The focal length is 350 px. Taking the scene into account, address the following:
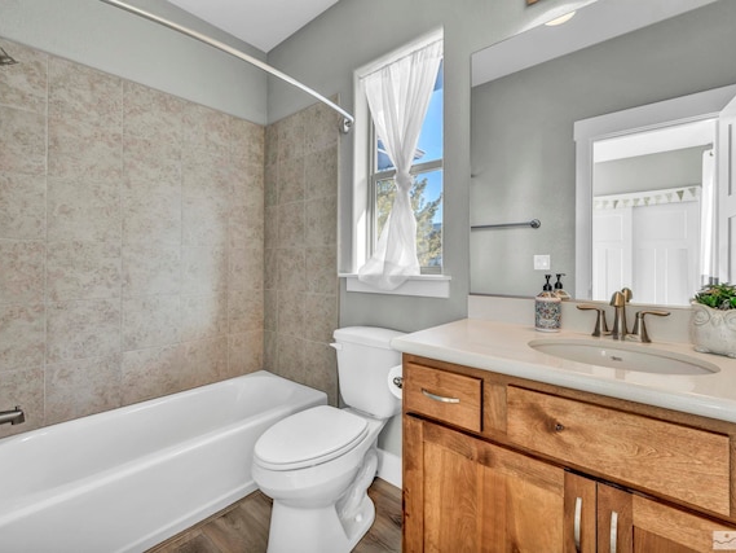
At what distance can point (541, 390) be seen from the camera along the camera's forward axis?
0.78m

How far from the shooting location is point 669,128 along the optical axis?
102 centimetres

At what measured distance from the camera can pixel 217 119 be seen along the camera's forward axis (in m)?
2.26

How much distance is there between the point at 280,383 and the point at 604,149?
2.06m

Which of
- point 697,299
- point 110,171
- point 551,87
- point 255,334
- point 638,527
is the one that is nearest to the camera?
point 638,527

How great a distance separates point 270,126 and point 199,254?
1030 millimetres

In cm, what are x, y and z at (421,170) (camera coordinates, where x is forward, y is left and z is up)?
(178, -28, 54)

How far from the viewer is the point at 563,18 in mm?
1227

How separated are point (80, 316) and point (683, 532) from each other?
2326 millimetres

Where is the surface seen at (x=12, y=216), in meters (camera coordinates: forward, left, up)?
(1.59, 1.57, 0.26)

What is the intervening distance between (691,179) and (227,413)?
7.94 ft

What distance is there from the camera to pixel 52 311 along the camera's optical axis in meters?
1.69

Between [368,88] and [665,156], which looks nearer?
[665,156]

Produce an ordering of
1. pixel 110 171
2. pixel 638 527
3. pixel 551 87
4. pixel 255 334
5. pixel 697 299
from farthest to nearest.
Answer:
pixel 255 334 > pixel 110 171 > pixel 551 87 > pixel 697 299 > pixel 638 527

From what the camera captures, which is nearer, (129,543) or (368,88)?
(129,543)

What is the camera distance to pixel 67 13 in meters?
1.72

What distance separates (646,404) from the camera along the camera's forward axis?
647 mm

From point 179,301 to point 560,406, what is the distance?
207 cm

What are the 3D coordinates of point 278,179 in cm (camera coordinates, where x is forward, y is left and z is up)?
(239, 61, 66)

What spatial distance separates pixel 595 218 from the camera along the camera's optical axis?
3.78 feet

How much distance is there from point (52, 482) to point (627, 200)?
98.2 inches

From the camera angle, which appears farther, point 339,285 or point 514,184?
point 339,285

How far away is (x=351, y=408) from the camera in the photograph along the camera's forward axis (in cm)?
180
